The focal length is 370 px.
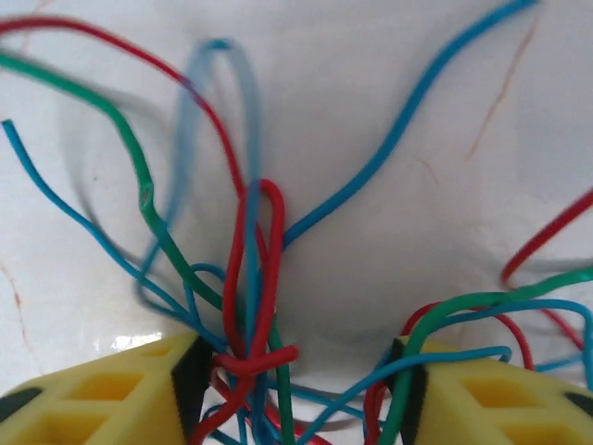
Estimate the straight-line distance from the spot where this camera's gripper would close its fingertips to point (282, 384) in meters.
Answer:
0.010

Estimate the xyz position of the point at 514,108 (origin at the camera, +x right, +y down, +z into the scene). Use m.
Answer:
(0.049, -0.026, 0.080)

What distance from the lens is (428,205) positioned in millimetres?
86

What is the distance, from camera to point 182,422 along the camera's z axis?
73 millimetres

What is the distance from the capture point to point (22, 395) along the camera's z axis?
0.063 m

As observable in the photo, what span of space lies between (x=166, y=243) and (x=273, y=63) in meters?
0.050

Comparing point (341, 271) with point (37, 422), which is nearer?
point (37, 422)

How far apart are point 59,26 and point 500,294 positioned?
119 millimetres

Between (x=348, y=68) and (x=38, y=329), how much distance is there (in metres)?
0.105

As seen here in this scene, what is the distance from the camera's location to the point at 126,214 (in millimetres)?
90

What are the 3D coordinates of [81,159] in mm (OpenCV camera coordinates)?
(-52, -15, 87)

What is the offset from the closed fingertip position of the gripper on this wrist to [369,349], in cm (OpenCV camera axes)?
(1.8, 0.0, 0.1)

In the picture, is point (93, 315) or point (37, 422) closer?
point (37, 422)

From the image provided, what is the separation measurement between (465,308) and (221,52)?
8.0 centimetres

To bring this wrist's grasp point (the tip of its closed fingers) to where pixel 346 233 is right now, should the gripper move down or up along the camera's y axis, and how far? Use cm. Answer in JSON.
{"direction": "up", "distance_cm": 3.1}

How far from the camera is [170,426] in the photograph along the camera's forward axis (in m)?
0.067

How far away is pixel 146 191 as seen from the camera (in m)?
0.088

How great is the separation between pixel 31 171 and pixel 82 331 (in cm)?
4.4

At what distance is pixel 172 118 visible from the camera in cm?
8.4

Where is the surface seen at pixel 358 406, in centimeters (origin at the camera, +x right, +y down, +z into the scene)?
(1.7, 5.0, 9.8)

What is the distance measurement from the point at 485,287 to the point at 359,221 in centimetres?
3.6

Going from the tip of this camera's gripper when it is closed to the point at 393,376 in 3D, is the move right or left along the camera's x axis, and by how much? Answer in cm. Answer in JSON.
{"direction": "right", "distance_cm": 2.2}

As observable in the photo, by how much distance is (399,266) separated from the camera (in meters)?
0.090

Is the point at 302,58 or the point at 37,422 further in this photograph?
the point at 302,58

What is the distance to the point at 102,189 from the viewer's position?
3.50 inches
